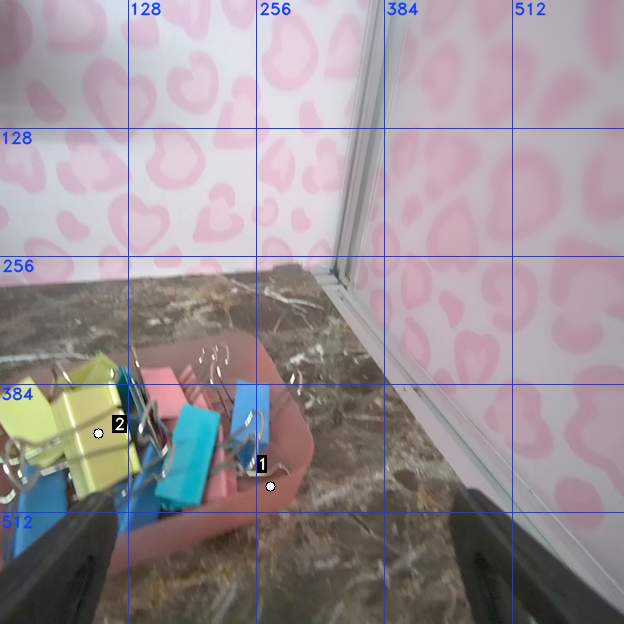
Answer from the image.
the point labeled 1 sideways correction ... Left 0.6 centimetres
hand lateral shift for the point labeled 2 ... Left 10.2 centimetres
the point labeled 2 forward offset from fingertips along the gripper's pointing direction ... 8.2 centimetres
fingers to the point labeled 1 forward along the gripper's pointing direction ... 6.8 centimetres
